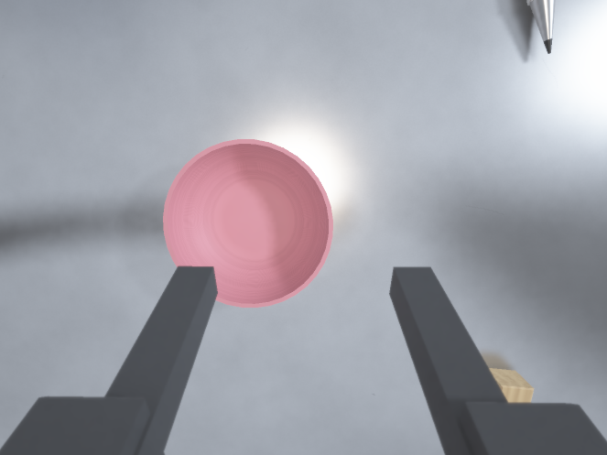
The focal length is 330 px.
* **the bowl @ x=249, y=221 depth value (mm):** 254
* **the bowl @ x=249, y=221–the cube @ x=513, y=385 distance (mm):** 233
* **closer to viewer the spot at pixel x=287, y=139 vs the spot at pixel x=273, y=405:** spot at pixel x=287, y=139
